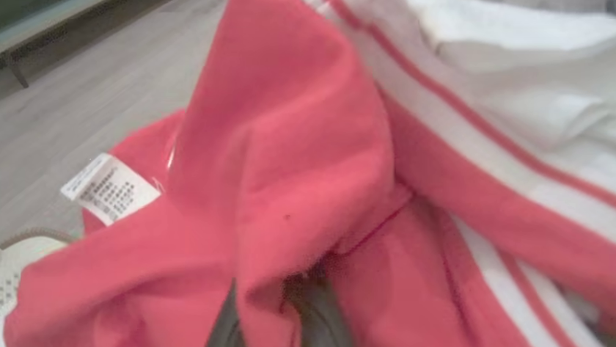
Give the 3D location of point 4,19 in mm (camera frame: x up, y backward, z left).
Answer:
(590, -1286, 1146)

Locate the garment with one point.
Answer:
(285, 144)

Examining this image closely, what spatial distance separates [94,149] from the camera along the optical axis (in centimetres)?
90.0

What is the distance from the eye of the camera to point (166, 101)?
104.1 centimetres

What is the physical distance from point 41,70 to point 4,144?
0.521 meters

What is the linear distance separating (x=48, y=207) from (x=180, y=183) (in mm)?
827

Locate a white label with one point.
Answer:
(109,188)

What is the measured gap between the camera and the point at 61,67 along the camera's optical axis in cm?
135.8

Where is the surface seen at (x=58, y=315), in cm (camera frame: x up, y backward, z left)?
(-4.9, -11.3, 8.7)

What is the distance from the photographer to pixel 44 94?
47.01 inches

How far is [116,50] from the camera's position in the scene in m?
1.399

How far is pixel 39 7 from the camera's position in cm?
137.9

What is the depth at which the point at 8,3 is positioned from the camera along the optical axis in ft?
4.229

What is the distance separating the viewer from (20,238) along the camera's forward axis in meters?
0.476
